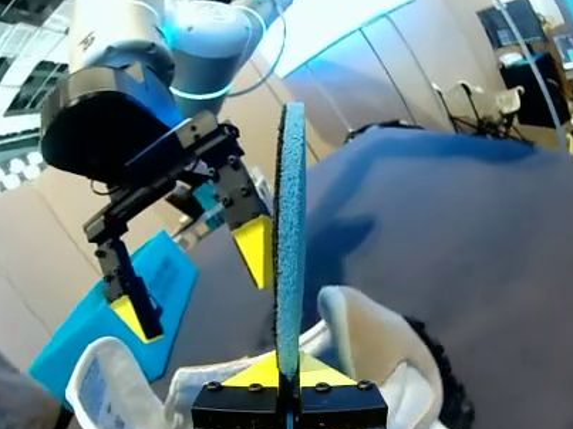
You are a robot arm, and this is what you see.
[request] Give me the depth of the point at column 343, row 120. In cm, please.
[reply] 208.5 centimetres
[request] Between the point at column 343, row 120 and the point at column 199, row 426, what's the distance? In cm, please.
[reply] 219.6 centimetres
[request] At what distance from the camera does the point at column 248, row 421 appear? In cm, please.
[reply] 6.7 centimetres
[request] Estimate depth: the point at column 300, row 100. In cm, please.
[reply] 209.0 centimetres
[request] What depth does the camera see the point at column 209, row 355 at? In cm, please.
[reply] 36.1 centimetres
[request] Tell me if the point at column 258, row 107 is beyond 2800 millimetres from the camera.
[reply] no
